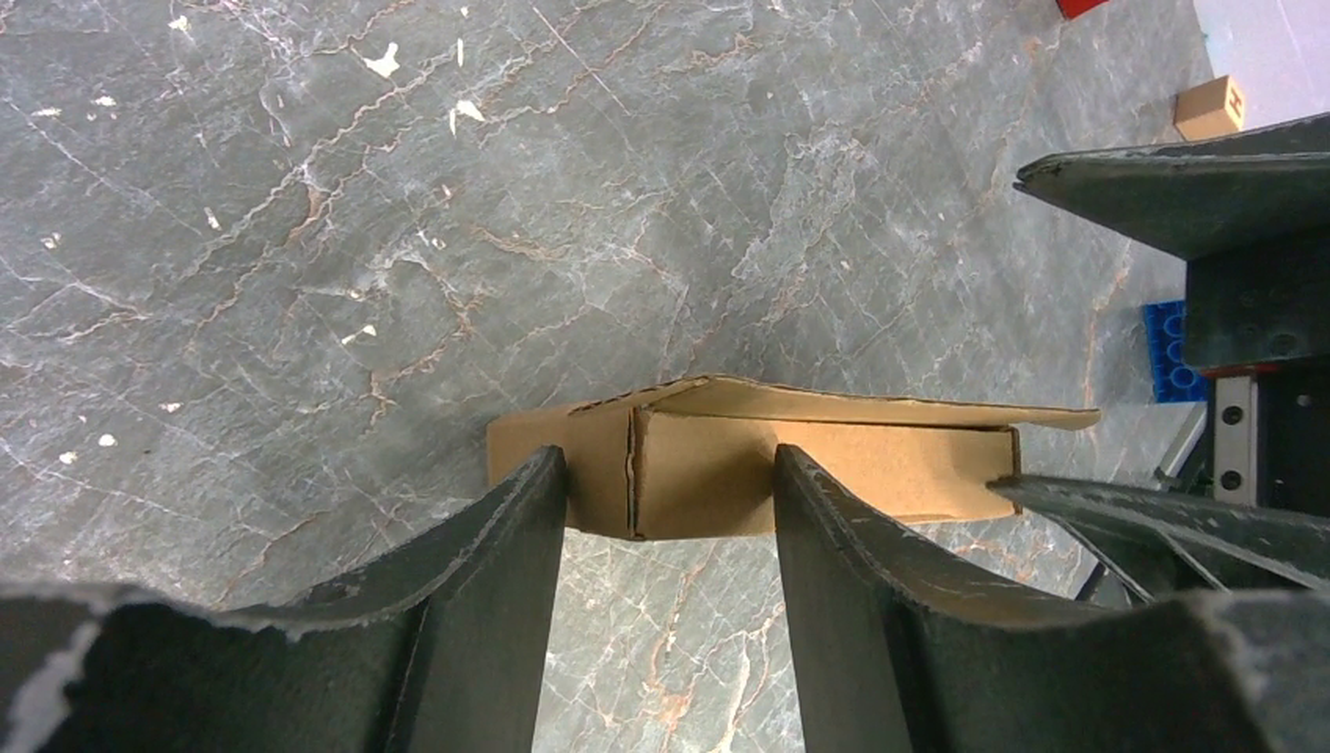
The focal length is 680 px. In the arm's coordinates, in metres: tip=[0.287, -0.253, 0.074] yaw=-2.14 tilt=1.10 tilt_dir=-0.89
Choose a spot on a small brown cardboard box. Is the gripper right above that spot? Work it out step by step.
Small brown cardboard box: at (667, 446)
Spot straight below the gripper: (666, 462)
Error right in the image ≈ -0.009 m
Error up in the image ≈ 0.004 m
Image right, in the arm's axes = (cos(yaw), sin(yaw)) = (cos(-2.14), sin(-2.14)) = (-0.539, -0.842)
Image up, in the arm's axes = (-sin(yaw), cos(yaw)) = (0.842, -0.539)
Move = error right × image right + error up × image up = -0.009 × (-0.539, -0.842) + 0.004 × (0.842, -0.539) = (0.008, 0.005) m
New position = tip + move = (0.287, -0.253) + (0.008, 0.005) = (0.295, -0.248) m
Distance to move = √(0.008² + 0.005²) = 0.009 m
Lined up (within 0.02 m)? 0.009 < 0.02, so yes
